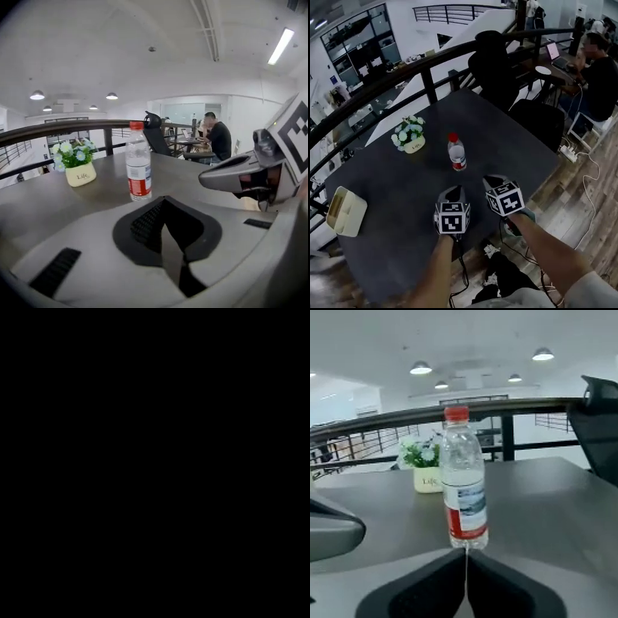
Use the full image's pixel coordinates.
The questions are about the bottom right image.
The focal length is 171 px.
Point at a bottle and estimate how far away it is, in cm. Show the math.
Location: (462, 477)
Edges: (440, 479), (484, 477)
Size in pixels = sqrt((484 - 440)**2 + (479 - 477)**2) = 44 px
Actual size ~ 5.4 cm
Depth = focal length * actual size / size in pixels = 171 * 5.4 / 44 = 21.0 cm
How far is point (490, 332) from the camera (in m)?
3.47
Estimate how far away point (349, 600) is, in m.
0.16
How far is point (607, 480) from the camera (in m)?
0.55
